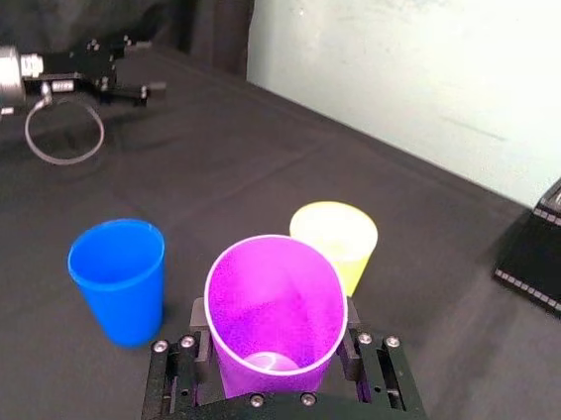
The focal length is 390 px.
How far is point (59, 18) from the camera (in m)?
0.78
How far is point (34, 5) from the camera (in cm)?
75.0
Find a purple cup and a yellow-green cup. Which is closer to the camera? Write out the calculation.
Purple cup: pixel (274, 312), depth ≈ 19.4 cm
Yellow-green cup: pixel (335, 240), depth ≈ 29.7 cm
Comparison: 19.4 < 29.7
Closer to the camera: purple cup
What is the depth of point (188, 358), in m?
0.15
